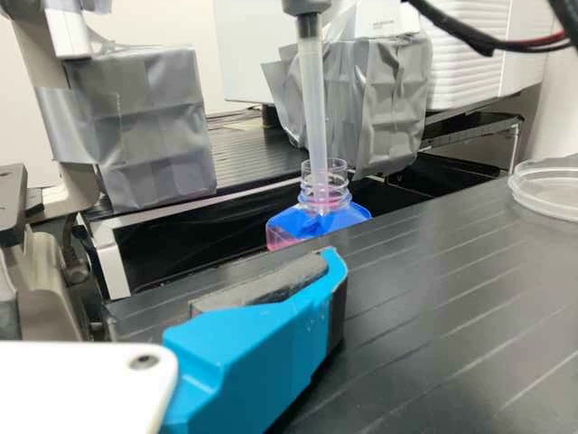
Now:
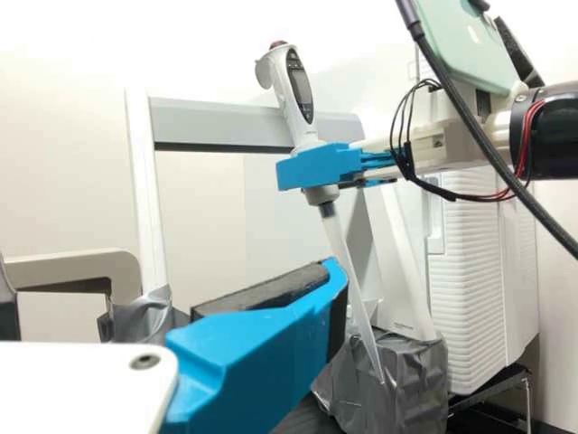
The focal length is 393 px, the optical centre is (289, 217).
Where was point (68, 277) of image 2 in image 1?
out of view
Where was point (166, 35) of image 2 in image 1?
out of view
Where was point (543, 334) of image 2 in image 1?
[545, 85]
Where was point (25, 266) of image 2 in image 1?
out of view
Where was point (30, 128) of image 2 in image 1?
out of view
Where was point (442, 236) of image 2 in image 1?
out of view
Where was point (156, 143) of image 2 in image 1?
out of view
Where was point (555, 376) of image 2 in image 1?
[548, 131]
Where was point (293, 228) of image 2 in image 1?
out of view
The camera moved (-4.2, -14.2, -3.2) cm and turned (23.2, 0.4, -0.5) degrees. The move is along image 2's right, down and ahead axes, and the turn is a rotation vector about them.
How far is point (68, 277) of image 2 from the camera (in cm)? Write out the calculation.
In image 1: out of view, so can't triangulate
Estimated depth ≈ 30.2 cm
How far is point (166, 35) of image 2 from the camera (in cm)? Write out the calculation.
In image 1: out of view, so can't triangulate
Estimated depth ≈ 96.0 cm
